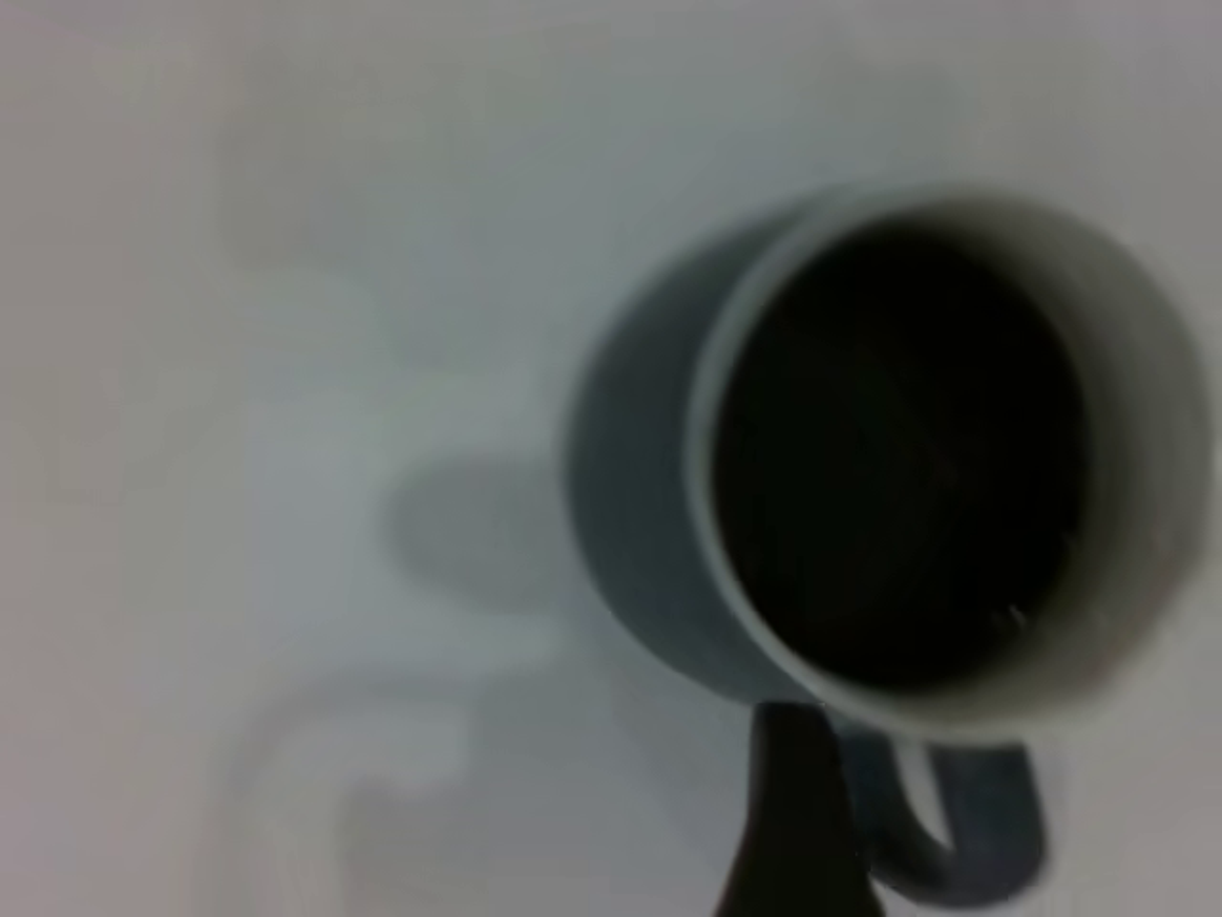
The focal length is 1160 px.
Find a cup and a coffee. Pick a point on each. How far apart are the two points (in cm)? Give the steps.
Cup: pixel (638, 371), depth ≈ 25.1 cm
Coffee: pixel (902, 449), depth ≈ 25.8 cm
Difference across the image ≈ 6.1 cm
Depth difference = 25.8 - 25.1 = 0.7 cm
Total distance = sqrt(difference across the image^2 + depth difference^2) = sqrt(6.1^2 + 0.7^2) = 6.1 cm
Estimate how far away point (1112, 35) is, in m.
0.275
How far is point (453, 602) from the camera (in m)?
0.244
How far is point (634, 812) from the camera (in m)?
0.253
